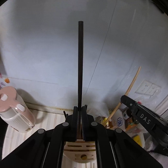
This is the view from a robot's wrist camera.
| the beige utensil holder at <80, 154> observed depth | 15.2 cm |
| the pink-lidded kettle at <13, 110> depth (from camera) | 17.7 cm |
| camera range to the pale tiled wall at <39, 54> | 20.0 cm |
| the pink-lidded kettle at <13, 110>–the pale tiled wall at <39, 54> distance | 20.7 cm |
| distance from the striped desk at <47, 121> to the beige utensil holder at <80, 154> | 28.5 cm |
| the striped desk at <47, 121> camera range | 36.1 cm |
